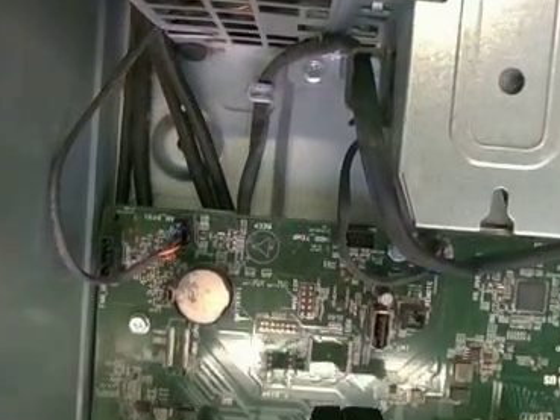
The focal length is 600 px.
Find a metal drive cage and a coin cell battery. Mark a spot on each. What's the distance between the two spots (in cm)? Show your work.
Metal drive cage: at (507, 59), depth ≈ 14.0 cm
Coin cell battery: at (204, 293), depth ≈ 22.2 cm
Difference in the image plane ≈ 10.8 cm
Depth difference = 22.2 - 14.0 = 8.2 cm
Total distance = √(difference in the image plane² + depth difference²) = √(10.8² + 8.2²) = 13.6 cm
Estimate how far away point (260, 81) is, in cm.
23.3
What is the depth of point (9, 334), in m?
0.162
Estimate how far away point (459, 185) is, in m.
0.142
